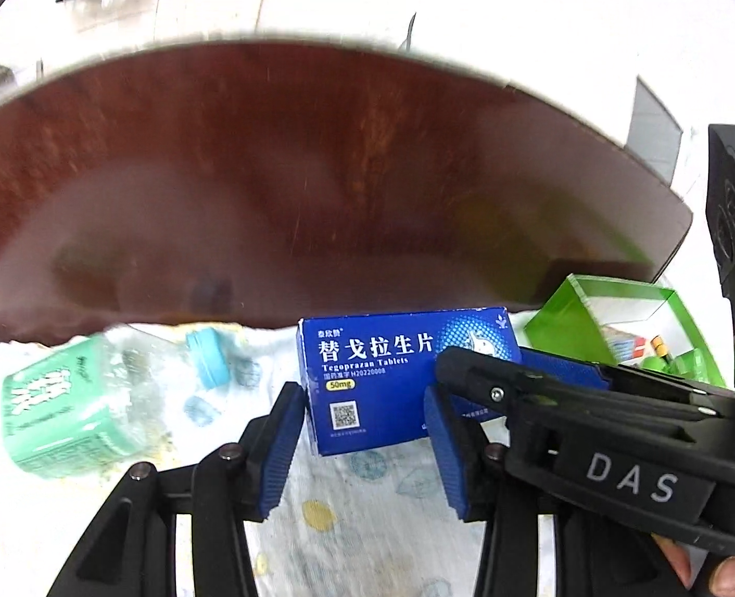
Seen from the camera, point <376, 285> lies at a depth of 6 in.
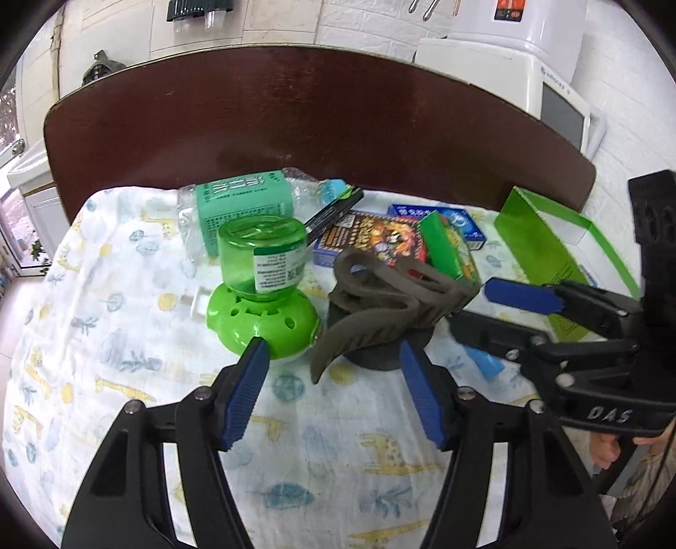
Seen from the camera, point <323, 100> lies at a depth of 7 in.
